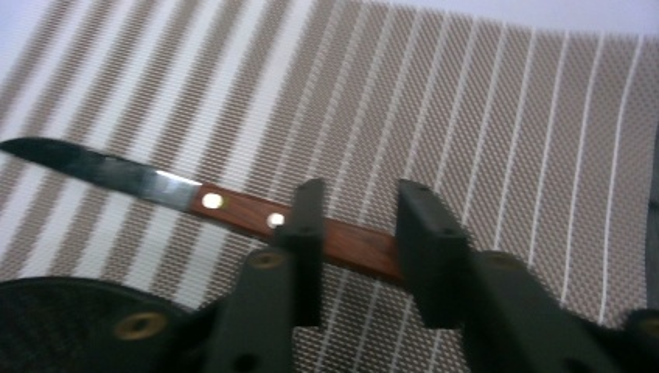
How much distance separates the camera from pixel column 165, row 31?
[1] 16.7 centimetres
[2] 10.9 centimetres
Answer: 1
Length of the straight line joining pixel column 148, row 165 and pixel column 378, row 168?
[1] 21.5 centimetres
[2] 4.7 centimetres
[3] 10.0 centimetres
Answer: 3
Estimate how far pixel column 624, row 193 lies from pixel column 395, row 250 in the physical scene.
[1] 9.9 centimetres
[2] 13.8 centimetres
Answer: 1
